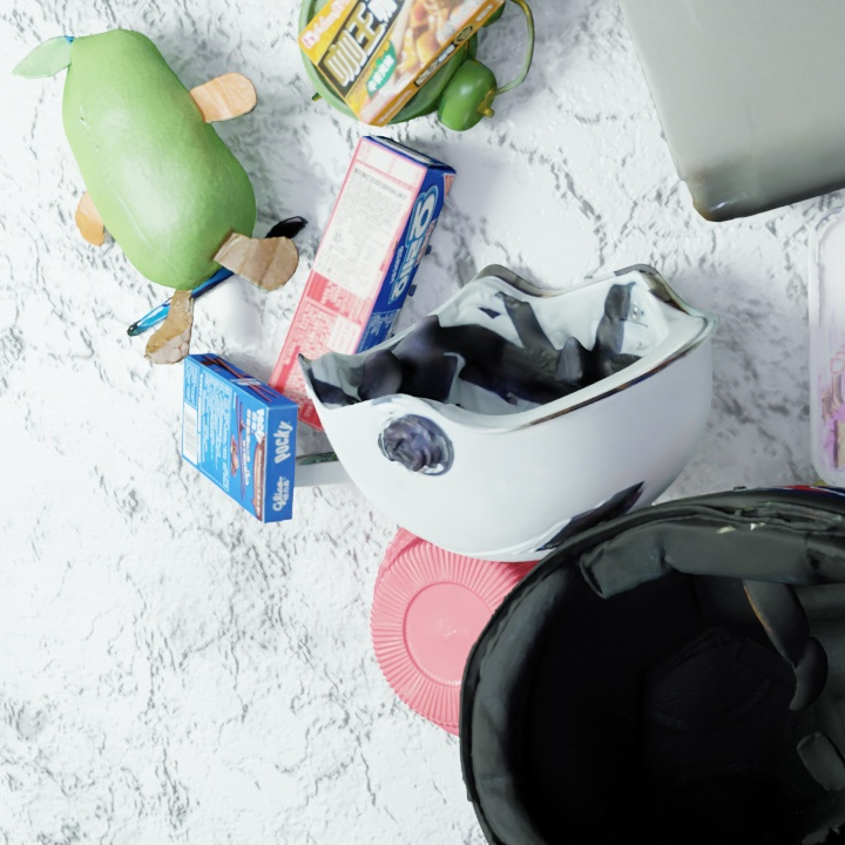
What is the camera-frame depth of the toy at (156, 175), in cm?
77.8
